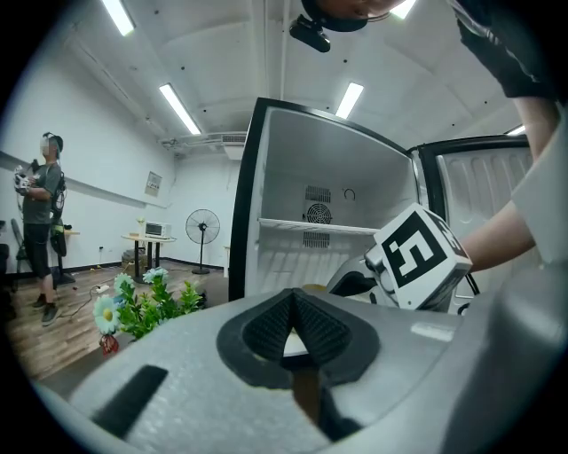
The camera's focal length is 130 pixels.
Along the viewing direction, how far away is the spot at 410,223 (centimeters)? Depth: 9.8 centimetres.
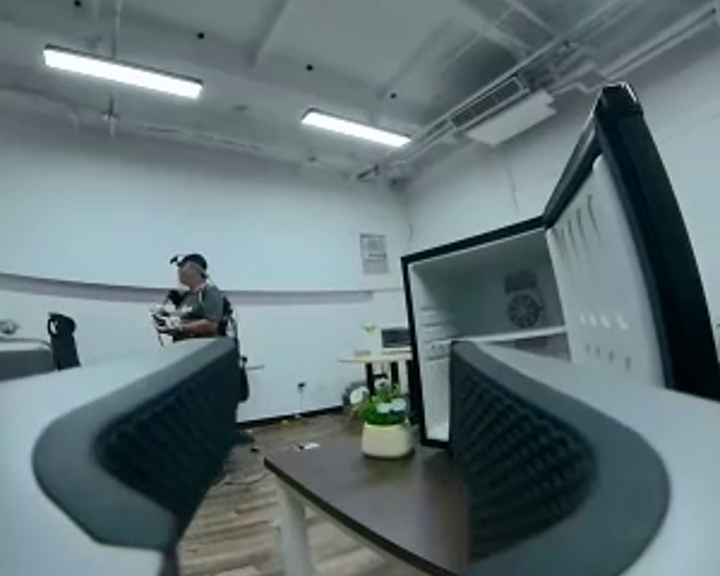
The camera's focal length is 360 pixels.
Along the viewing direction, how far away is the spot at 150,174 (centimeters)? Depth: 330.4 centimetres.
